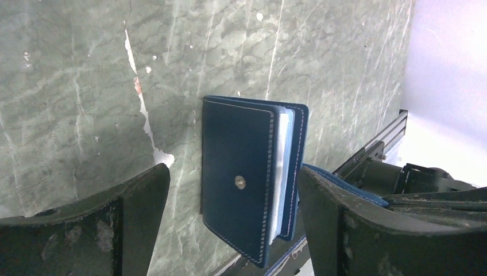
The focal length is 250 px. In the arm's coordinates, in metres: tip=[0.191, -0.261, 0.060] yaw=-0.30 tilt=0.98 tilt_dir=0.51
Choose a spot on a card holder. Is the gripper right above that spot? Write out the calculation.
Card holder: pixel (254, 129)
Spot straight below the gripper: (182, 149)
Offset right in the image ≈ 0.019 m
Offset up in the image ≈ 0.022 m
Image right, in the arm's axes = (cos(yaw), sin(yaw)) = (cos(-0.30), sin(-0.30)) = (0.955, -0.296)
Image up, in the arm's axes = (-sin(yaw), cos(yaw)) = (0.296, 0.955)
Move = offset right × image right + offset up × image up = 0.019 × (0.955, -0.296) + 0.022 × (0.296, 0.955) = (0.025, 0.015) m
Target = tip + move = (0.191, -0.261) + (0.025, 0.015) = (0.216, -0.246) m
Length of the move = √(0.025² + 0.015²) = 0.029 m
Lined up (within 0.02 m)? 0.029 ≥ 0.02, so no
